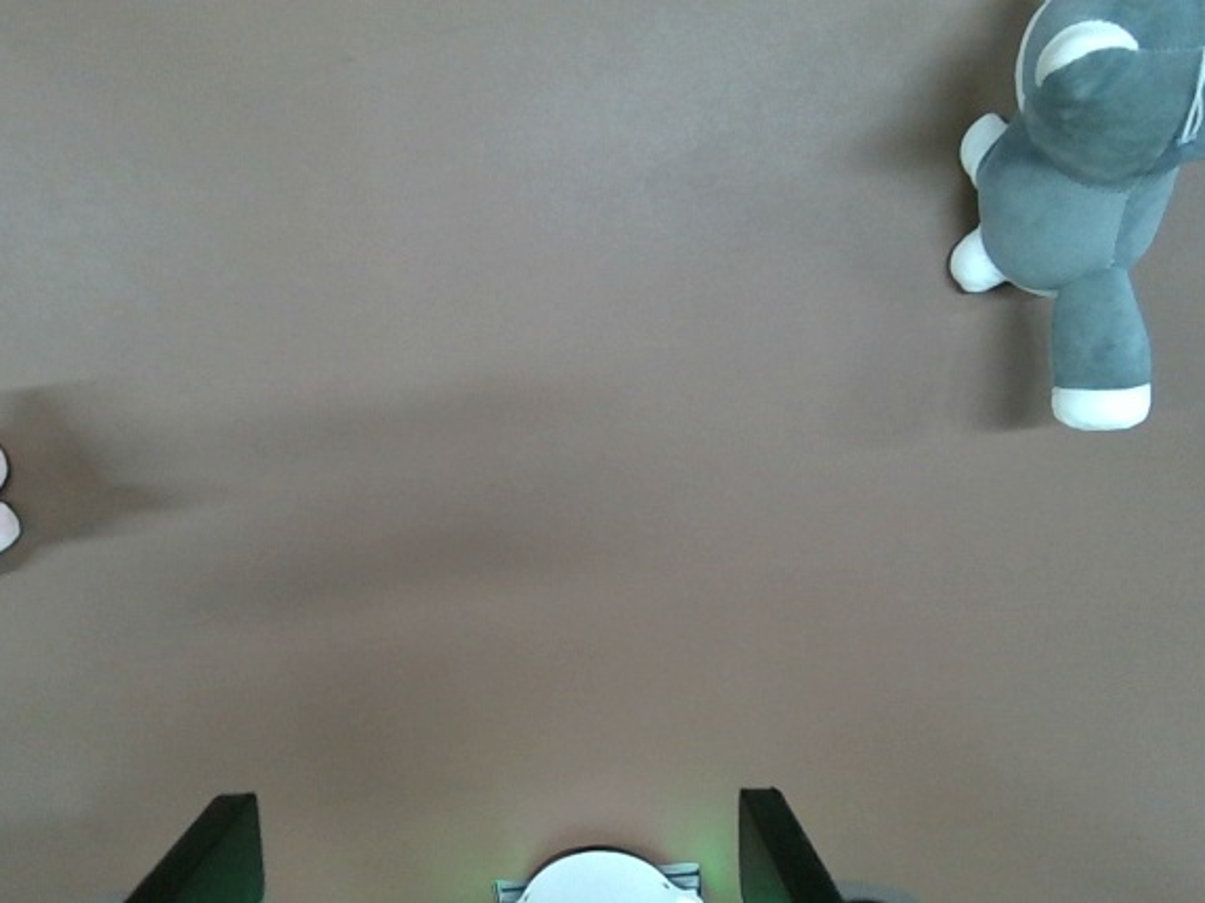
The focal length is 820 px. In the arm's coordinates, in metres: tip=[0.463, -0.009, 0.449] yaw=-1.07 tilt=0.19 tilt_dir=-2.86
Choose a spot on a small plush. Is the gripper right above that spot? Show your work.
Small plush: at (1117, 74)
Going straight down, the gripper lands at: (559, 404)
Error right in the picture ≈ 0.274 m
Error up in the picture ≈ 0.186 m
Picture right, in the arm's axes = (cos(yaw), sin(yaw)) = (cos(-1.07), sin(-1.07)) = (0.480, -0.877)
Picture up, in the arm's axes = (-sin(yaw), cos(yaw)) = (0.877, 0.480)
Move = error right * picture right + error up * picture up = 0.274 * (0.480, -0.877) + 0.186 * (0.877, 0.480) = (0.295, -0.151) m
Target = tip + move = (0.463, -0.009) + (0.295, -0.151) = (0.758, -0.160) m
Length of the move = sqrt(0.295^2 + (-0.151)^2) = 0.331 m
Lined up (within 0.02 m)? 0.331 >= 0.02, so no
